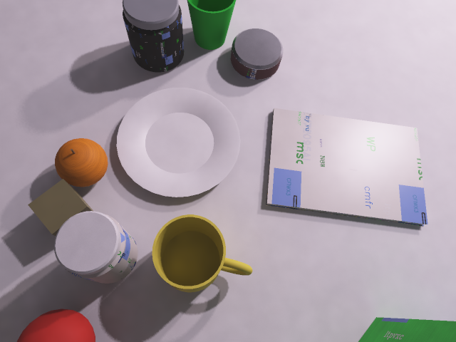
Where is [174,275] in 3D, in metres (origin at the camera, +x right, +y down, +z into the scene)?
(-0.070, 0.136, 0.441)

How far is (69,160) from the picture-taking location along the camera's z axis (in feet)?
1.412

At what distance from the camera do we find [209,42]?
56.8 cm

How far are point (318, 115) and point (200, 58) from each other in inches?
8.72

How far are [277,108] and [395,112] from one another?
0.669 ft

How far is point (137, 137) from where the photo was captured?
1.658 feet

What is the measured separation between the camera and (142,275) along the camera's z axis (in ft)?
1.451

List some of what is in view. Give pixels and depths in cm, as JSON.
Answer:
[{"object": "plate", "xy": [178, 142], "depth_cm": 51.3}, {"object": "jar", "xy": [154, 33], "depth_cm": 48.0}]

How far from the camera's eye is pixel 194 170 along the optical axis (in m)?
0.498

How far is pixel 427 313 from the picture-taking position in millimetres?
451

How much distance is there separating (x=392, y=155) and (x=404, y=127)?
58mm

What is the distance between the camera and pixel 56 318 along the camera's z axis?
362 millimetres

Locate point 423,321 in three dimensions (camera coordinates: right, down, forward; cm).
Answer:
(20.0, 15.4, 34.7)

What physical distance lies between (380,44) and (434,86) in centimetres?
12.1

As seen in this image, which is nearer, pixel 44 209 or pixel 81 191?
pixel 44 209

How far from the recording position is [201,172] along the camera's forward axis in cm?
49.3

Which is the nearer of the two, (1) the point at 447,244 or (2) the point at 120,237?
(2) the point at 120,237

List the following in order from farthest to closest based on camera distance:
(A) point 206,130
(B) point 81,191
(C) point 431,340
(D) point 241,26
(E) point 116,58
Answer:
(D) point 241,26, (E) point 116,58, (A) point 206,130, (B) point 81,191, (C) point 431,340
